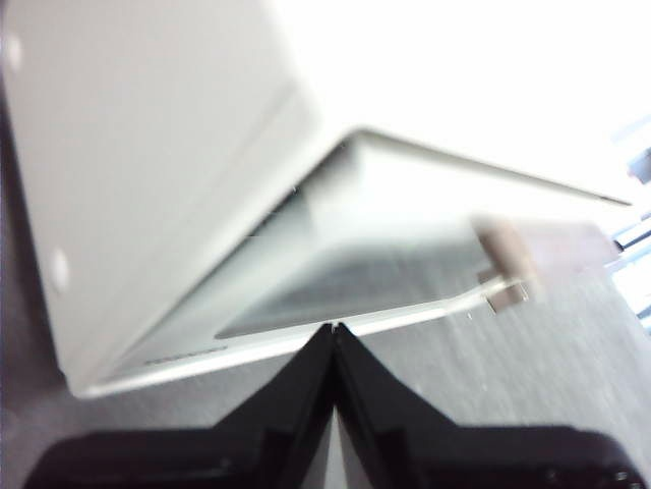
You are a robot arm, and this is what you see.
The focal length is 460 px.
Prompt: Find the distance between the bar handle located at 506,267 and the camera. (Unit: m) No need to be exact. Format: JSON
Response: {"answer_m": 0.22}

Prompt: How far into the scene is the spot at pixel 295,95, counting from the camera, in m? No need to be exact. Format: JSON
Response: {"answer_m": 0.09}

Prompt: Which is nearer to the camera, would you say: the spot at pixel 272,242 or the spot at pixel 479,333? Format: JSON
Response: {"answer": "spot at pixel 272,242"}

